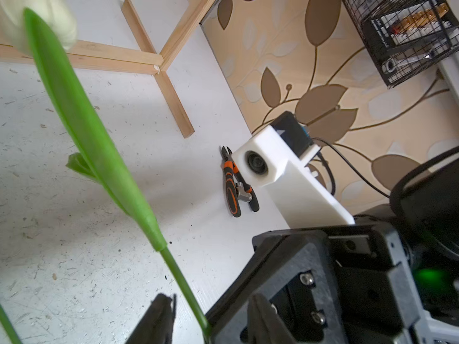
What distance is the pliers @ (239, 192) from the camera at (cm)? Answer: 44.5 cm
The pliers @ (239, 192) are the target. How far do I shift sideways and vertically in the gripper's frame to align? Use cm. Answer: right 6.1 cm, down 12.4 cm
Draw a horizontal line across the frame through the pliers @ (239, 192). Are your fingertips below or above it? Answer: below
